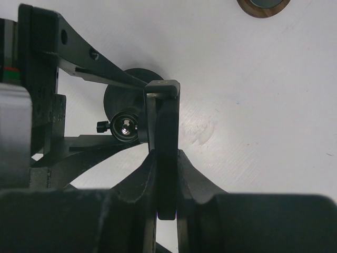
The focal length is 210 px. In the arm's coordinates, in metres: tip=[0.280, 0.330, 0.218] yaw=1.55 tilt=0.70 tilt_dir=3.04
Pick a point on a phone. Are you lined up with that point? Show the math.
Phone: pixel (167, 118)
Going straight down, the gripper lands at: (167, 153)
Offset right in the picture ~ -0.001 m
Offset up in the picture ~ 0.030 m
Picture right, in the arm's axes = (cos(yaw), sin(yaw)) = (cos(1.55), sin(1.55)) = (0.021, 1.000)
Picture up, in the arm's axes = (-sin(yaw), cos(yaw)) = (-1.000, 0.021)
Move = offset right * picture right + offset up * picture up = -0.001 * (0.021, 1.000) + 0.030 * (-1.000, 0.021) = (-0.030, 0.000) m
New position = tip + move = (0.280, 0.330) + (-0.030, 0.000) = (0.250, 0.330) m
Distance to move = sqrt((-0.030)**2 + 0.000**2) = 0.030 m
Lined up (within 0.02 m)? 0.030 >= 0.02, so no
